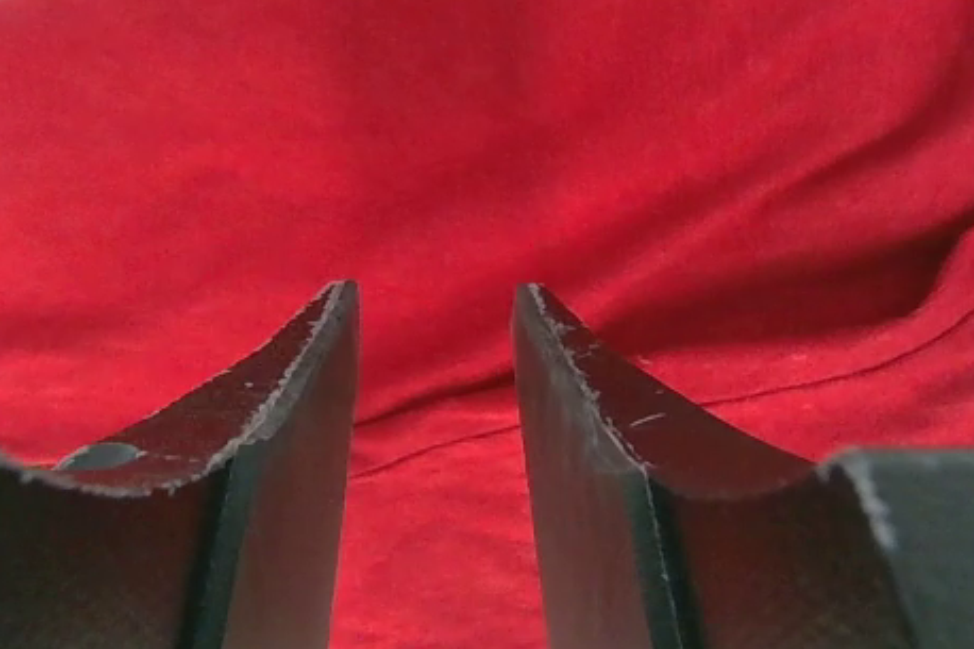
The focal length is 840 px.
- Does the red cloth seen at 645,92 lie closer than 0.033 m to the tips of the claw?
= No
